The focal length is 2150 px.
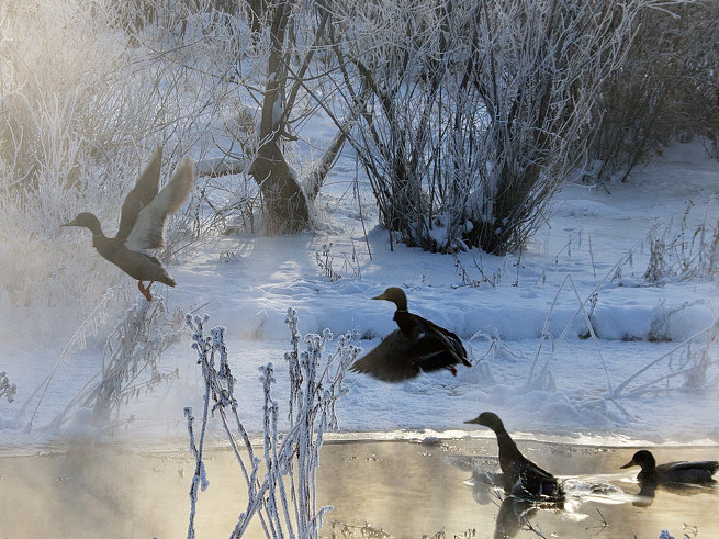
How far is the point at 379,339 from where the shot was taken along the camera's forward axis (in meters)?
16.1

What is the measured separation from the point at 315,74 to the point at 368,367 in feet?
48.8

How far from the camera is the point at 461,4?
20.9 m

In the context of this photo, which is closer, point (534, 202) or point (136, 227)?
point (136, 227)

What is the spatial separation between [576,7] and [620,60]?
263 cm

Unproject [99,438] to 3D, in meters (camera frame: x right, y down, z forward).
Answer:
(-1.44, 0.94, 11.92)

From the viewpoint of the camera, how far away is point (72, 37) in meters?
17.9

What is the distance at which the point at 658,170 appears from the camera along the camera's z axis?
32189mm

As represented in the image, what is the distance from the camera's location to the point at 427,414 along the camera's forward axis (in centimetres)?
1331

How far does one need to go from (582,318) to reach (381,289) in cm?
209

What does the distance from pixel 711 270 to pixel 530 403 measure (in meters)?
7.05

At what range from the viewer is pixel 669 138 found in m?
32.9

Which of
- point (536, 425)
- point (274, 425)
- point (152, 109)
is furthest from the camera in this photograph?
point (152, 109)

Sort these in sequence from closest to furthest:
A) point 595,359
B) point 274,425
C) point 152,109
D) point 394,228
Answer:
1. point 274,425
2. point 595,359
3. point 152,109
4. point 394,228

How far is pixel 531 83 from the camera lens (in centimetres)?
2081

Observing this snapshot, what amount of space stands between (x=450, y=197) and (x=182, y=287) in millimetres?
4745

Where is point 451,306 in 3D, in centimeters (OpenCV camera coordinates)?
(75, 30, 1756)

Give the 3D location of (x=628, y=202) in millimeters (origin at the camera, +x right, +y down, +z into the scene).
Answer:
(3658, -911, 29337)

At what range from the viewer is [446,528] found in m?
9.52

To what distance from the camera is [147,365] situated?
13.1 m

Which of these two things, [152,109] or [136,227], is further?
[152,109]

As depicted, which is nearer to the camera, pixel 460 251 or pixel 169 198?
pixel 169 198

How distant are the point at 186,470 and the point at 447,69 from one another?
10878 mm
